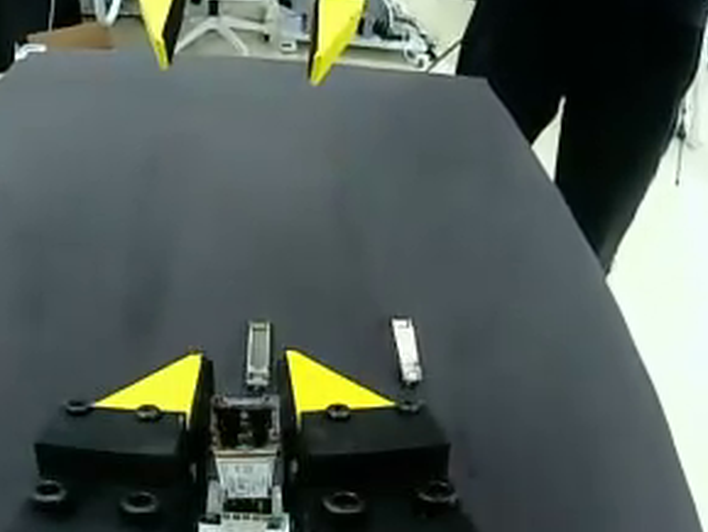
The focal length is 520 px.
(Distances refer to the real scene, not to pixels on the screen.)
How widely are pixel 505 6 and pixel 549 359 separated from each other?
0.656 meters

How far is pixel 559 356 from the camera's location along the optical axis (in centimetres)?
38.2

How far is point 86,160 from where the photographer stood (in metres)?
0.454

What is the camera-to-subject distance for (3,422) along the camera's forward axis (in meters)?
0.268

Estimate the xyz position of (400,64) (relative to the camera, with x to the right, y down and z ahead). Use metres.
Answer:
(0.254, -0.987, 2.448)

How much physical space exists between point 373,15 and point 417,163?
2.120 m

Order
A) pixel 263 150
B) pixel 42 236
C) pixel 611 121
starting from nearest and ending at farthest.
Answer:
pixel 42 236
pixel 263 150
pixel 611 121

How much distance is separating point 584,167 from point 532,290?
0.554m

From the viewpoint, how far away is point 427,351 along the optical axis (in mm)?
371

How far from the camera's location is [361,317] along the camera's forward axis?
0.384 m

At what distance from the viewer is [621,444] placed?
0.331m

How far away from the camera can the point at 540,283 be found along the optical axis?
43.3 cm

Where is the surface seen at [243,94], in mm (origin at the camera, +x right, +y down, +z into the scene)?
(-128, -201, 576)

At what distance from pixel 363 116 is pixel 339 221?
0.184m

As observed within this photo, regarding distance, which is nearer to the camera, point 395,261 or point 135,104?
point 395,261

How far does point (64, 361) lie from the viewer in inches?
12.21

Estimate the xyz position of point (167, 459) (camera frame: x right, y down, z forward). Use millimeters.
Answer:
(-27, 31, 74)

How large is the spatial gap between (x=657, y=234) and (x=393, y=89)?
1699 millimetres

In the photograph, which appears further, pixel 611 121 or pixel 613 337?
pixel 611 121

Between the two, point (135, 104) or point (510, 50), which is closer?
point (135, 104)

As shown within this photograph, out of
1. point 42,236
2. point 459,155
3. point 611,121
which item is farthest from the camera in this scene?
point 611,121

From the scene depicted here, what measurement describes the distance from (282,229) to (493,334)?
0.193 meters

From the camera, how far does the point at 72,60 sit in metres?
0.589
